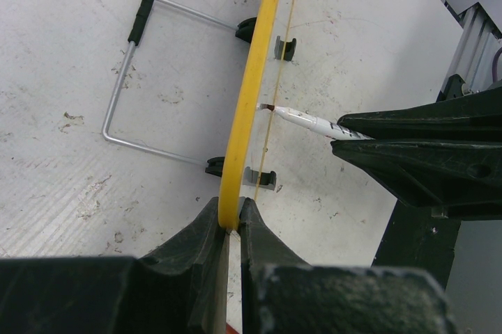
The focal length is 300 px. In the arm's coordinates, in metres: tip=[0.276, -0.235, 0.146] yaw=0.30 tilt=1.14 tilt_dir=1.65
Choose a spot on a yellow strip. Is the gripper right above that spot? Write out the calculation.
Yellow strip: at (238, 142)
Where the gripper would land: (172, 217)
Error right in the picture ≈ -0.024 m, after correcting for the viewing angle (in raw pixels, the point is right of the landing spot)
Error up in the picture ≈ 0.013 m
Picture right, in the arm's axes = (cos(yaw), sin(yaw)) = (cos(0.30), sin(0.30)) = (0.955, 0.296)
Picture up, in the arm's axes = (-sin(yaw), cos(yaw)) = (-0.296, 0.955)
Move = error right × picture right + error up × picture up = -0.024 × (0.955, 0.296) + 0.013 × (-0.296, 0.955) = (-0.027, 0.005) m
New position = tip + move = (0.276, -0.235) + (-0.027, 0.005) = (0.249, -0.230) m
Distance to move = √((-0.027)² + 0.005²) = 0.027 m
Lined up (within 0.02 m)? 0.027 ≥ 0.02, so no
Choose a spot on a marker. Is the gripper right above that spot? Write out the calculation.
Marker: at (320, 125)
Where the gripper would land: (172, 217)
Error right in the picture ≈ 0.062 m
Error up in the picture ≈ 0.054 m
Picture right, in the arm's axes = (cos(yaw), sin(yaw)) = (cos(0.30), sin(0.30)) = (0.955, 0.296)
Picture up, in the arm's axes = (-sin(yaw), cos(yaw)) = (-0.296, 0.955)
Move = error right × picture right + error up × picture up = 0.062 × (0.955, 0.296) + 0.054 × (-0.296, 0.955) = (0.043, 0.070) m
New position = tip + move = (0.276, -0.235) + (0.043, 0.070) = (0.319, -0.165) m
Distance to move = √(0.043² + 0.070²) = 0.082 m
Lined up (within 0.02 m)? 0.082 ≥ 0.02, so no
